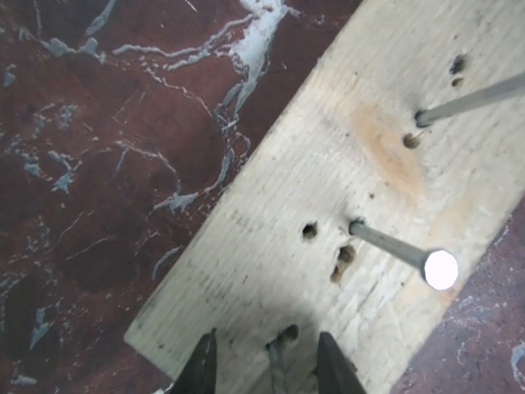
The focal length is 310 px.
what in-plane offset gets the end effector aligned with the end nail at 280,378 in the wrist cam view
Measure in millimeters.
4 right, 0 down
